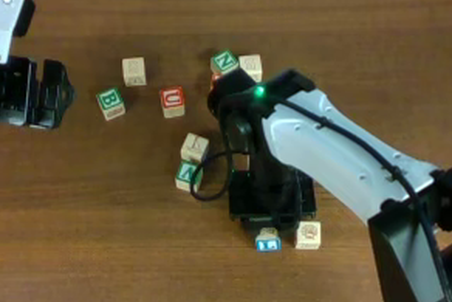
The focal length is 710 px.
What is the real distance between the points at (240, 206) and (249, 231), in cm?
3.4
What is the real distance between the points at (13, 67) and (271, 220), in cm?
33.6
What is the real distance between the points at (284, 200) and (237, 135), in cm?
13.7
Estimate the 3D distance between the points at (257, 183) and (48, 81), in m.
0.25
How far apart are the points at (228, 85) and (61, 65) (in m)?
0.18
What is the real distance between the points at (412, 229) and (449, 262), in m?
0.06
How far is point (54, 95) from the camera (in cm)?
68.5
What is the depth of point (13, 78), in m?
0.67
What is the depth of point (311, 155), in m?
0.62
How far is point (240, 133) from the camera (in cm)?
68.3
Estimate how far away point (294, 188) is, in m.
0.79
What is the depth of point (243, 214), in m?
0.82
